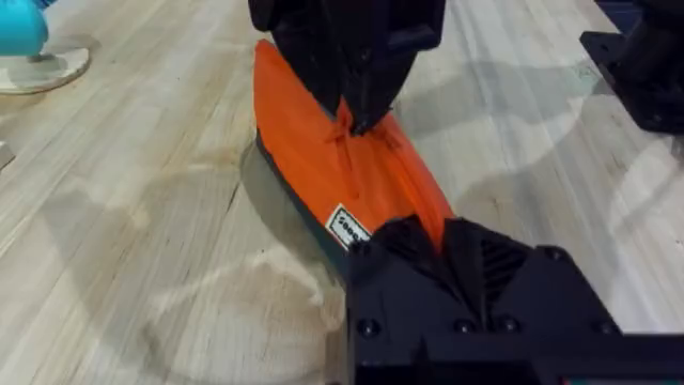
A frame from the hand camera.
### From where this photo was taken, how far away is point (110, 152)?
33.3 centimeters

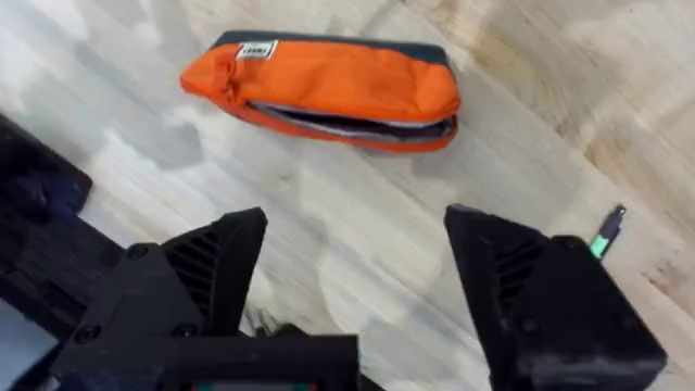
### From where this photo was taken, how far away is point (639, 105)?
32.5 centimeters

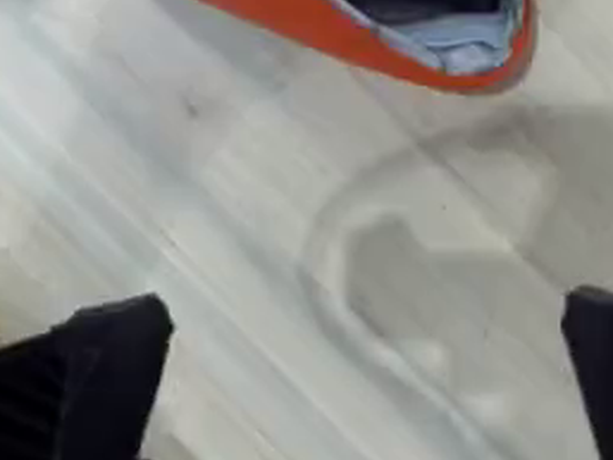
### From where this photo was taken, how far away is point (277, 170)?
48.1 centimeters

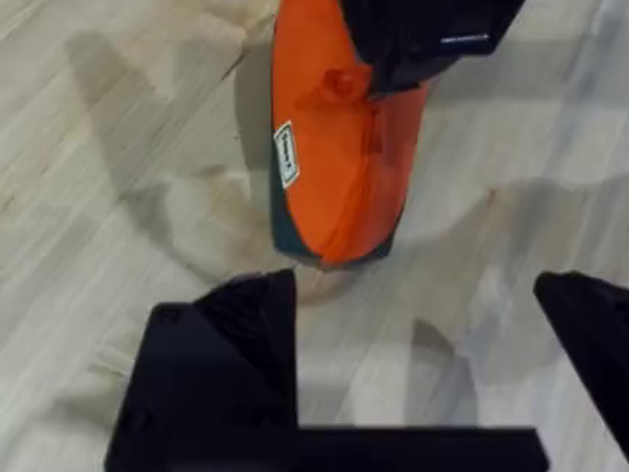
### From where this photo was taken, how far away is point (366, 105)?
26.6 centimeters

